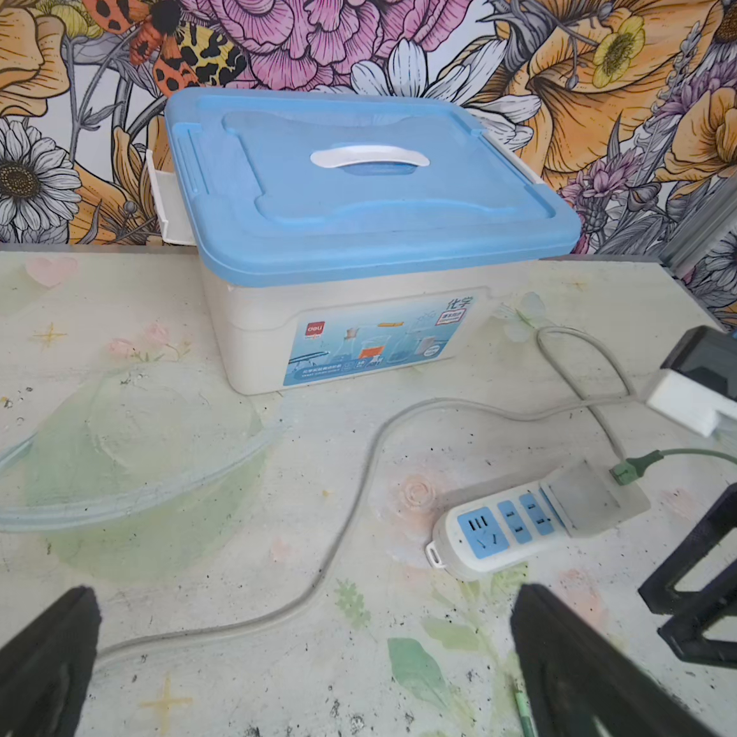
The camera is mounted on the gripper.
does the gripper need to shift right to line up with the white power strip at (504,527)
yes
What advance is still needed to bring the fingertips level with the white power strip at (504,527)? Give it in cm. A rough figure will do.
20
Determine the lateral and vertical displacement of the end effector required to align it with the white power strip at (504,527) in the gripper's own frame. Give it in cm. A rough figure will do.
right 16, then down 18
